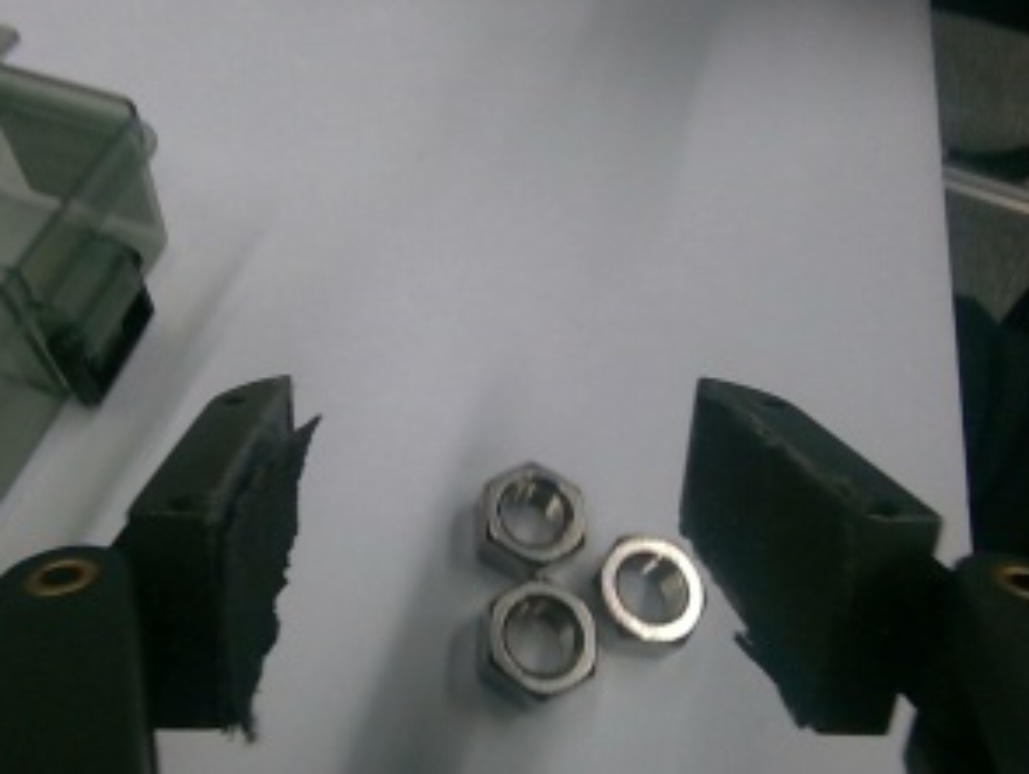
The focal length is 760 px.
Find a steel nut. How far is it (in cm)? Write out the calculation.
Pixel: (533, 509)
Edge pixels: (481, 518), (586, 518)
Apparent size = 586 - 481 = 105 px
True size ≈ 2.1 cm
Depth = focal length * true size / apparent size = 760 * 2.1 / 105 = 15.2 cm
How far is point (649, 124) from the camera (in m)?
0.238
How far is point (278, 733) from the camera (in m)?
0.139
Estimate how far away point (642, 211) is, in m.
0.218
